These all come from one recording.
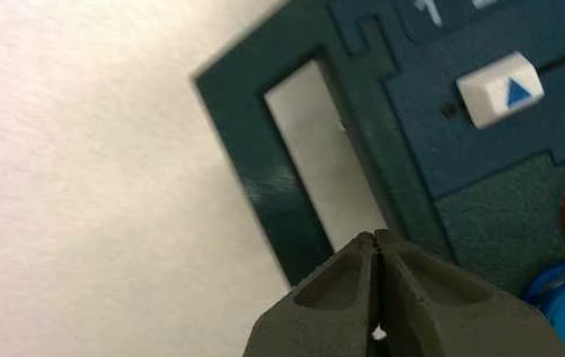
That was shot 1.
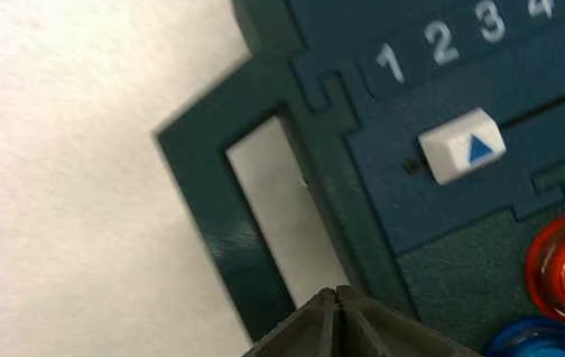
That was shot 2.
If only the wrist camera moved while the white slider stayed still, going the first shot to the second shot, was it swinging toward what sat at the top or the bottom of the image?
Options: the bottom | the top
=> the top
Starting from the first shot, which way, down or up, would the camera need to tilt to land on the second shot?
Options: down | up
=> up
